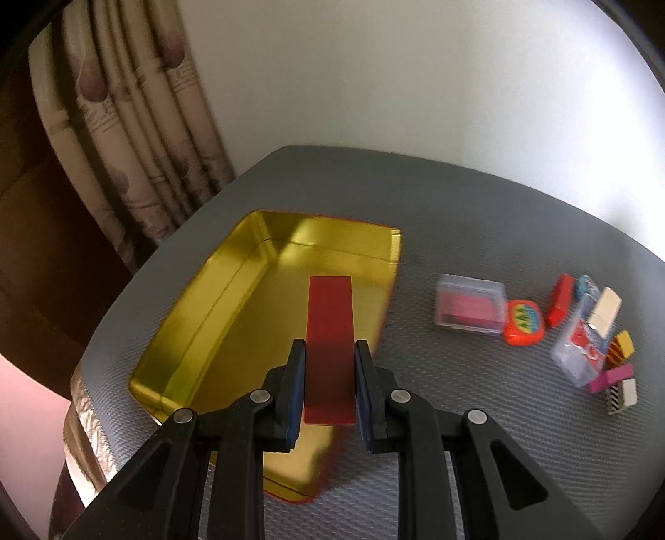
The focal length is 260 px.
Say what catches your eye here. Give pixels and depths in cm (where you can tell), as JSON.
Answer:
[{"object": "open gold tin", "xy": [199, 332], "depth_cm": 24.4}, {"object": "clear case", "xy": [470, 305]}, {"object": "red slab", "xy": [328, 332], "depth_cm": 12.3}]

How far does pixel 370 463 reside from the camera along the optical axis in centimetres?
16.1

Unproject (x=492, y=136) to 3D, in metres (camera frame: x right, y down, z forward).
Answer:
(0.288, -0.260, 0.337)

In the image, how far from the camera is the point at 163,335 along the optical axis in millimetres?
197

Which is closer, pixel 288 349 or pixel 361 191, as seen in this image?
pixel 288 349

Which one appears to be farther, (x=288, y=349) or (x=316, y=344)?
(x=288, y=349)

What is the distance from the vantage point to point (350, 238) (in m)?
0.263

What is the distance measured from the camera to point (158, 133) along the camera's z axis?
1.667 ft

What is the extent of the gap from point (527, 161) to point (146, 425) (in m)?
0.684

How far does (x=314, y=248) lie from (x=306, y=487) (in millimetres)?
245

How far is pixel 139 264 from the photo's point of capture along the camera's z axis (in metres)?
0.552

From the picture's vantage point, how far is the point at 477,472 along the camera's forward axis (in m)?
0.042

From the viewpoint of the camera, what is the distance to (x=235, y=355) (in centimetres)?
23.9

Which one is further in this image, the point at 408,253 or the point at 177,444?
the point at 408,253

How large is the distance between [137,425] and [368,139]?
613 mm

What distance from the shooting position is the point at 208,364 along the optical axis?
0.234 m

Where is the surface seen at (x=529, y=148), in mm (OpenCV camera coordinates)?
(354, -239, 307)

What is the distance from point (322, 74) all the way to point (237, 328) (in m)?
0.498
